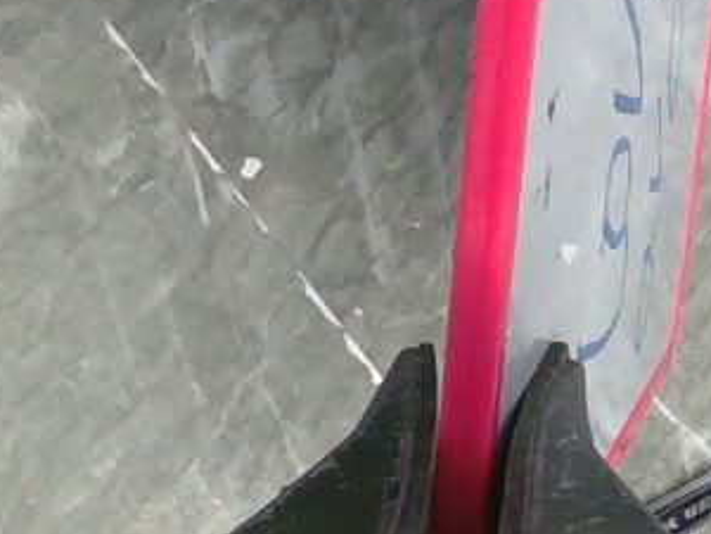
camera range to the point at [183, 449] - 34.6 cm
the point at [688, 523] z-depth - 40.6 cm
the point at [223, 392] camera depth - 34.8 cm
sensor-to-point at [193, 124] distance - 33.6 cm
